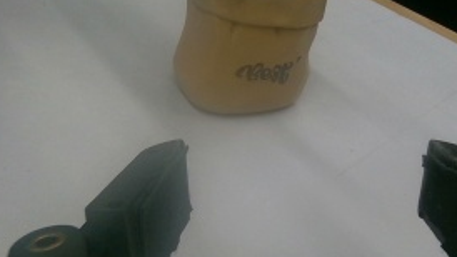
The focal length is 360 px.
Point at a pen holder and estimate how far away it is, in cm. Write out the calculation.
Position in the image: (241, 57)
Endpoints: (185, 23), (311, 45)
Apparent size = sqrt((311 - 185)**2 + (45 - 23)**2) = 128 px
Actual size ~ 7.3 cm
Depth = focal length * actual size / apparent size = 360 * 7.3 / 128 = 20.5 cm
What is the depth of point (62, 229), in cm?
6.7
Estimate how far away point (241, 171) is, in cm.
19.1
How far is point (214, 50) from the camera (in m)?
0.195
